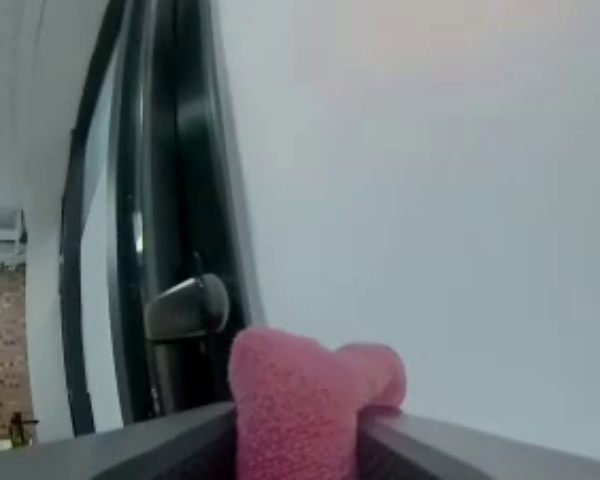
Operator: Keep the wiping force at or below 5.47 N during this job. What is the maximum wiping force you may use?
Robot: 5.47 N
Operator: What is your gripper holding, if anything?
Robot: A pink cloth
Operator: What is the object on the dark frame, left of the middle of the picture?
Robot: It is a window handle.
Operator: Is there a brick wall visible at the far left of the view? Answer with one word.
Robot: Yes
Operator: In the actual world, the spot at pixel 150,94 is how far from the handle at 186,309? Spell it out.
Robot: Twenty-four centimetres
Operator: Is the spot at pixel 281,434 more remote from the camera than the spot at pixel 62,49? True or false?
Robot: False
